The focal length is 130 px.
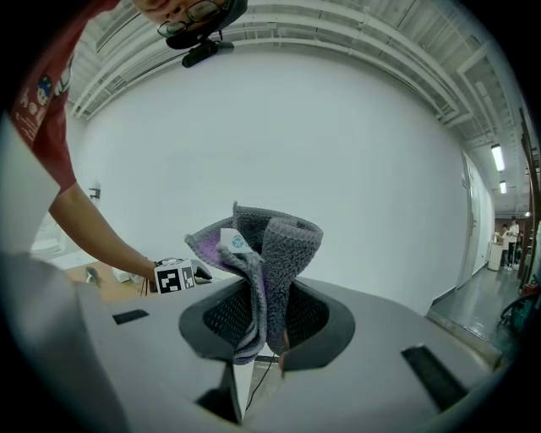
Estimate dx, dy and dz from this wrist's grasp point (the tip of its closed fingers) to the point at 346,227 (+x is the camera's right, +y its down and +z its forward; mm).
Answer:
(367, 15, 453)

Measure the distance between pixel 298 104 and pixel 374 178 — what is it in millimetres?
595

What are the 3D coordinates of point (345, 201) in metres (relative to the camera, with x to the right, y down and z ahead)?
(0.357, -0.055, 0.564)

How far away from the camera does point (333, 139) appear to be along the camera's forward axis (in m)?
0.578

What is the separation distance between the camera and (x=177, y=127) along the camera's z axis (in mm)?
659

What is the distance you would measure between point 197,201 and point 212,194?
99 mm

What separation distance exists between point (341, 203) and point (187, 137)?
0.971 metres

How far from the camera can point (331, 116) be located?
58.2 cm

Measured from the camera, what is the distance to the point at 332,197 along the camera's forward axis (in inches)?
22.33

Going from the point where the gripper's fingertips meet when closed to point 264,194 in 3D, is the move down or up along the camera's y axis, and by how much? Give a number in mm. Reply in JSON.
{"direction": "up", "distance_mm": 142}

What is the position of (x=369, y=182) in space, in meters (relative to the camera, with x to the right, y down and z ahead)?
(0.517, -0.162, 0.562)

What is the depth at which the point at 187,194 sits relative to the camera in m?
0.631

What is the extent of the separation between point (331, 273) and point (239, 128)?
904 millimetres

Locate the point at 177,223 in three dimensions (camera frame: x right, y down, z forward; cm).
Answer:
(-52.9, 6.0, 62.7)

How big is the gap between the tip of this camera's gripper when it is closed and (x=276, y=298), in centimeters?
2.7

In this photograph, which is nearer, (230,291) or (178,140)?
(230,291)

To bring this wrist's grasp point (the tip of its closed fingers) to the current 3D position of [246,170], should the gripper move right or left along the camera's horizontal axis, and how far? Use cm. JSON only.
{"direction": "left", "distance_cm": 11.7}

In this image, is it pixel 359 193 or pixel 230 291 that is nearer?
pixel 230 291

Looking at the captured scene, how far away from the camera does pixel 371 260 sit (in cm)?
55.8

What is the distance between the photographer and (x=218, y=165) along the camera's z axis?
2.060 ft

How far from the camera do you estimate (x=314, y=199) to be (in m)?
0.571

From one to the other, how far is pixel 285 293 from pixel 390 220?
80.6 centimetres

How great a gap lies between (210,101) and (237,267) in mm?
1070

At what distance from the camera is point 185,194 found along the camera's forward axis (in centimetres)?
63.1

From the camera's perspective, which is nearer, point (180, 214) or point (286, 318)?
point (286, 318)
